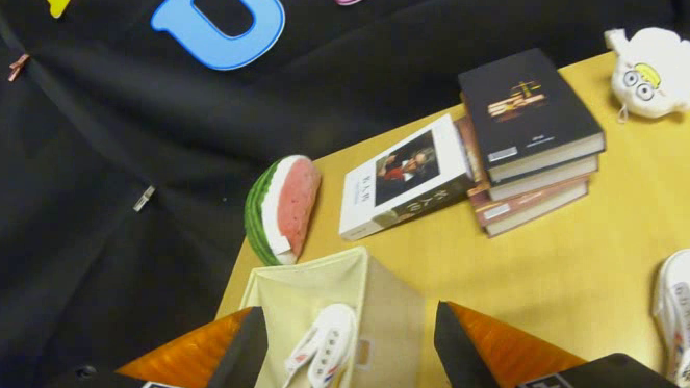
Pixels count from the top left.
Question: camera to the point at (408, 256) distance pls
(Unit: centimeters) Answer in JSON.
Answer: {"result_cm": 53.6}

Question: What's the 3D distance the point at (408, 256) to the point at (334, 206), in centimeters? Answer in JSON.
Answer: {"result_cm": 26.7}

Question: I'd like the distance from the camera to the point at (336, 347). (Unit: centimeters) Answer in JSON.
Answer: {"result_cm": 40.8}

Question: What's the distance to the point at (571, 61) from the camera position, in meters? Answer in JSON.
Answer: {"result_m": 0.675}

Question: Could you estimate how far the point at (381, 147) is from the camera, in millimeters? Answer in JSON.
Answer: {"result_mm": 790}

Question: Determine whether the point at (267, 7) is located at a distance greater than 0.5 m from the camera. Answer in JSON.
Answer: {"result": true}

